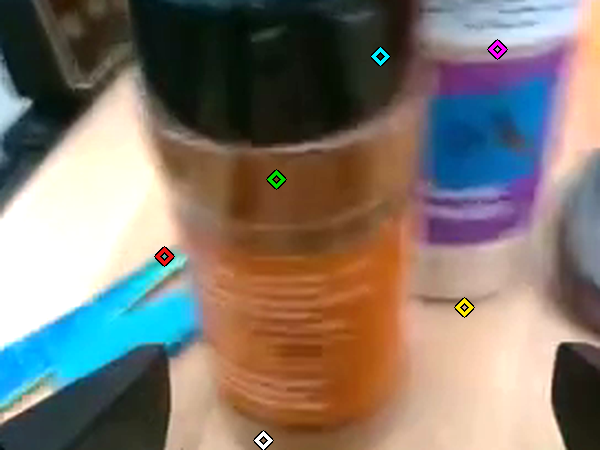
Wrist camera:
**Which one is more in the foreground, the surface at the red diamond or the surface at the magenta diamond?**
The surface at the magenta diamond.

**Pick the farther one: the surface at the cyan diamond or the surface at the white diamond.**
The surface at the white diamond.

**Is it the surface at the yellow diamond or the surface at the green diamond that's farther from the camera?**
The surface at the yellow diamond.

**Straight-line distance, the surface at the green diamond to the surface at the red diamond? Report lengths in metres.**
Roughly 0.100 m.

